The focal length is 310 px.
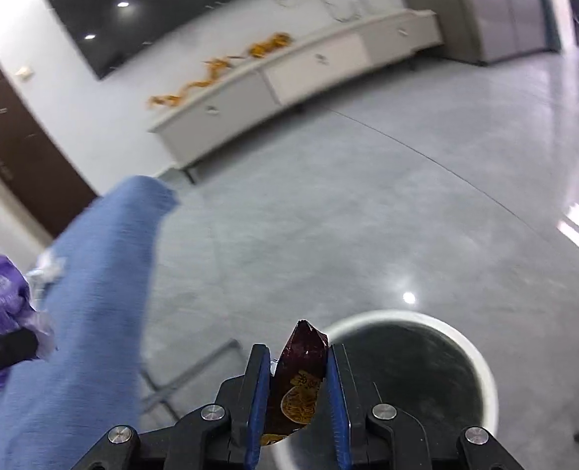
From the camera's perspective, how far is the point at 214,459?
0.06 metres

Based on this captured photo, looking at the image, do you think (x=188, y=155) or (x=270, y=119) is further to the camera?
(x=270, y=119)

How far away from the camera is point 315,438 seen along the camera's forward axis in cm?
33.3

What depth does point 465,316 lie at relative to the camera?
535 millimetres

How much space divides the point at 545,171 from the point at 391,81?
3.861 feet

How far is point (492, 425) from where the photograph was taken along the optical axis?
0.20 m

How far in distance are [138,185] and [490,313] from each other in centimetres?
70.9

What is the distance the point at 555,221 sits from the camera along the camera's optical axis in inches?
22.38

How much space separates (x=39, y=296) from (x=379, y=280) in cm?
69.2

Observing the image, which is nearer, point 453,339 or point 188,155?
point 453,339

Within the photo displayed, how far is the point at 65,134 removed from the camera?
57.16 inches

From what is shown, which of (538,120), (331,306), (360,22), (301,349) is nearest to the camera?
(301,349)

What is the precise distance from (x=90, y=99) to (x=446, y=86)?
6.453ft

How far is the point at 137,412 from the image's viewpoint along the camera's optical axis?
0.22 m

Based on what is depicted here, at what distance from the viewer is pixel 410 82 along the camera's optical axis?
4.961 ft

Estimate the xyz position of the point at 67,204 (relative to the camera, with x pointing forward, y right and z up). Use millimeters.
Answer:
(2215, -1982, 343)

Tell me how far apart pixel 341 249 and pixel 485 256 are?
1.238 feet

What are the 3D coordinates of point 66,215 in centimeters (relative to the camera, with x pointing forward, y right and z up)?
(226.2, -202.7, 25.5)

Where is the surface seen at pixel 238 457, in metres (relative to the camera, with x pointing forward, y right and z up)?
(0.060, -0.013, -0.054)

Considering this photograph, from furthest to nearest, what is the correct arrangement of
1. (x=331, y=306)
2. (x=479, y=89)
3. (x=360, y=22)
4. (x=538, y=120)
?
(x=360, y=22) > (x=479, y=89) > (x=538, y=120) > (x=331, y=306)

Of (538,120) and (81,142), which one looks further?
(81,142)

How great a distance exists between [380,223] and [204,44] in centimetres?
143.5

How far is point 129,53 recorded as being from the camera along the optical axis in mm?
1296
